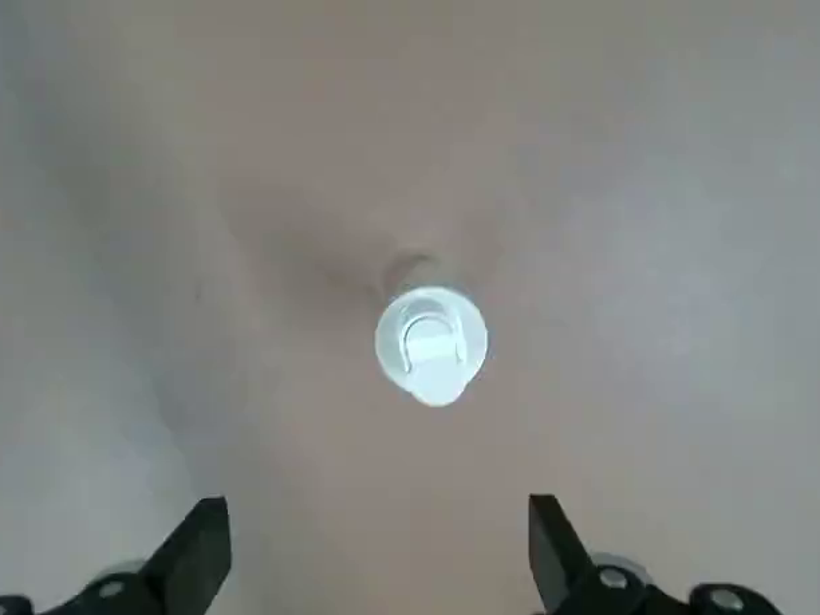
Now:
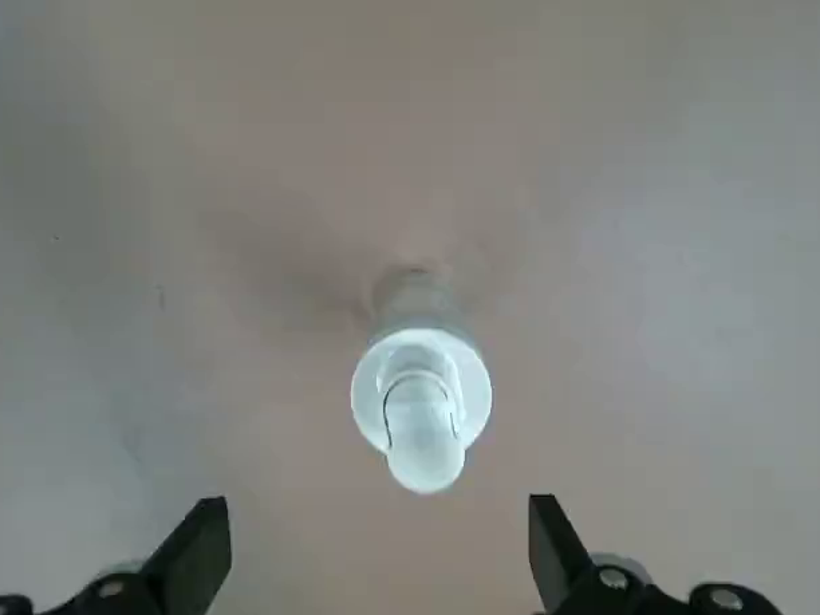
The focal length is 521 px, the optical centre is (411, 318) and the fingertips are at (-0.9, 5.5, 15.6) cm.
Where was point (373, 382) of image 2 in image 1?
[393, 329]
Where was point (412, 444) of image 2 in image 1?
[428, 368]
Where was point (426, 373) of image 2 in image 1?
[437, 315]
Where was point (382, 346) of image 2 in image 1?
[398, 302]
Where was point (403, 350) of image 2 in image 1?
[417, 303]
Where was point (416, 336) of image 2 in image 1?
[426, 293]
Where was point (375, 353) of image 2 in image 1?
[393, 307]
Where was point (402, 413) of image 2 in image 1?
[419, 345]
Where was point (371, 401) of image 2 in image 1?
[392, 346]
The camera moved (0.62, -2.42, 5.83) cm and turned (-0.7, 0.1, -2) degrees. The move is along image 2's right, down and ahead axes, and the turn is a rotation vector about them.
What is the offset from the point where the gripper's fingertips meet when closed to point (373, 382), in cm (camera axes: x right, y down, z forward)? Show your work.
Same point in image 1: (393, 329)
Lens distortion: small
With the camera's turn undone = (393, 329) rotated by (0.7, -0.1, 2) degrees = (392, 322)
Disparity in y = 322 - 382 = -60 px
Pixels from centre = 322 - 318 = 4 px
Depth = (focal length * move down - pixels from centre * move ahead) / disparity = (521 * (-2.42) - 4 * 5.83) / (-60) = (-1260.82 - 23.32) / (-60) = -1284.14 / (-60) = 21.4 cm
Right of the camera = (x - centre x) * depth / focal length = (373 - 411) * 21.4 / 521 = -1.6 cm
Down from the camera = (y - centre y) * depth / focal length = (382 - 318) * 21.4 / 521 = 2.6 cm
From the fingertips = (right, down, depth) - fingertips = (-1.6, 2.6, 21.4) - (-0.9, 5.5, 15.6) = (-0.7, -2.9, 5.8) cm
Between the fingers? no
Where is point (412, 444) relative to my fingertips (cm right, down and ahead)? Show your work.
Same point in image 1: (428, 368)
Lens distortion: small
With the camera's turn undone = (428, 368) rotated by (0.7, -0.1, 2) degrees = (425, 362)
Disparity in y = 362 - 444 = -82 px
Pixels from centre = 362 - 318 = 44 px
Depth = (focal length * move down - pixels from centre * move ahead) / disparity = (521 * (-2.42) - 44 * 5.83) / (-82) = (-1260.82 - 256.52) / (-82) = -1517.34 / (-82) = 18.5 cm
Right of the camera = (x - centre x) * depth / focal length = (412 - 411) * 18.5 / 521 = 0.0 cm
Down from the camera = (y - centre y) * depth / focal length = (444 - 318) * 18.5 / 521 = 4.5 cm
From the fingertips = (right, down, depth) - fingertips = (0.0, 4.5, 18.5) - (-0.9, 5.5, 15.6) = (0.9, -1.0, 2.9) cm
Between the fingers? no
